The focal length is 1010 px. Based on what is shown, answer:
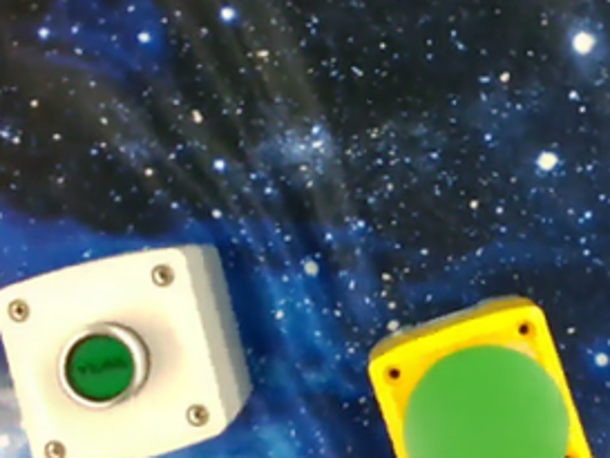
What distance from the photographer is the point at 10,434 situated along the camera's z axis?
0.46 m

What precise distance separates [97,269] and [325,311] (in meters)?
0.11

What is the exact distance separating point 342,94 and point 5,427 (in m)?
0.20

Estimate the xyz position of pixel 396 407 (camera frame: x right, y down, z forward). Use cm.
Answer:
(3.4, 6.8, 38.1)

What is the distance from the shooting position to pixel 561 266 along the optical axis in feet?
1.43

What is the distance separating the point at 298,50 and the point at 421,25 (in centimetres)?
5.5

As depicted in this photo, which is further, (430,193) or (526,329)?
(430,193)

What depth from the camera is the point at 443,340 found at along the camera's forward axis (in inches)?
14.84

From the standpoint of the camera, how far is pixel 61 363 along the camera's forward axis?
0.37 meters

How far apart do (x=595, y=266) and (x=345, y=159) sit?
0.12 m

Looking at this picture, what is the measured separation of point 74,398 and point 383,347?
117 mm

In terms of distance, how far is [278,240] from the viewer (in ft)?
1.47

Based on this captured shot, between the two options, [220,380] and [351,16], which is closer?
[220,380]

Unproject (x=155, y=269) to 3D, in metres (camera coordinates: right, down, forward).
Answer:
(-0.054, 0.015, 0.382)

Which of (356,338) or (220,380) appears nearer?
(220,380)

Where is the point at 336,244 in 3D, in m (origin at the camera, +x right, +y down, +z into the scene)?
(0.014, 0.007, 0.445)

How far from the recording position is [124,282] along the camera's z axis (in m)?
0.38

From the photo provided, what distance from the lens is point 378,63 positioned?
44.3cm

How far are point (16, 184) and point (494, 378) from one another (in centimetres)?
22.7

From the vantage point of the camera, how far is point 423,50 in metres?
0.44

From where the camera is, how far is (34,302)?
38.4cm
